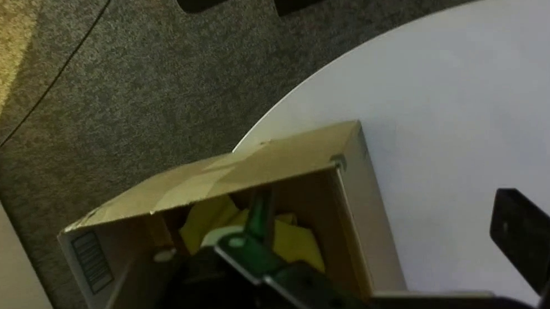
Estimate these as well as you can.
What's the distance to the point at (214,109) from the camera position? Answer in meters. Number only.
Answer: 1.58
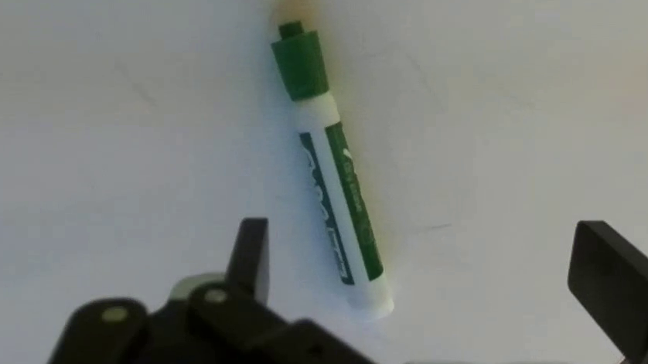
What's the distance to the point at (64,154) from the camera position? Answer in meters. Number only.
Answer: 0.23
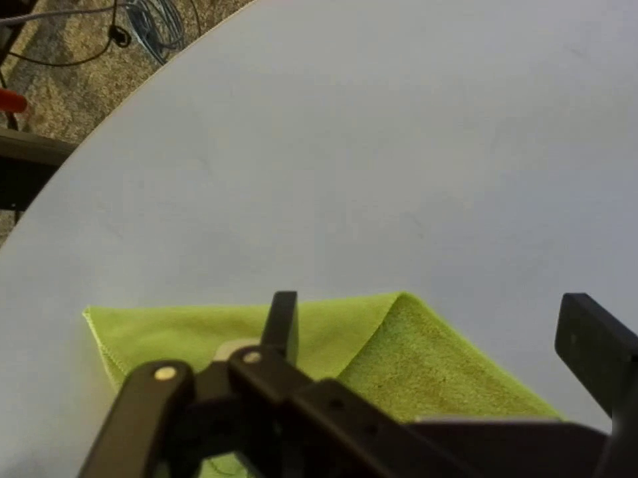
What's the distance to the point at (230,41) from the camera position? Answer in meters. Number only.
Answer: 0.34
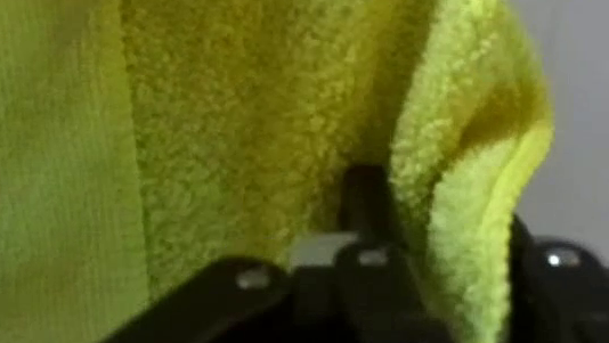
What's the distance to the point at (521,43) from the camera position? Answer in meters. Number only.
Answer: 0.15
